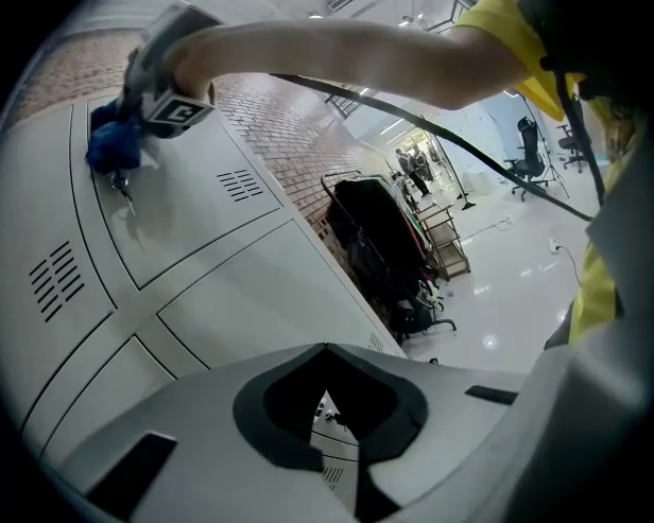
The real-world distance between pixel (308, 324) and pixel (423, 307) is approximately 41.1 in.
The z-distance from the camera to pixel (296, 223) is 12.2 in.
Measured in 3D, the distance from pixel (296, 223) to pixel (216, 349) is 9.8 in.
The camera is separated from pixel (207, 179) by 7.9 in.
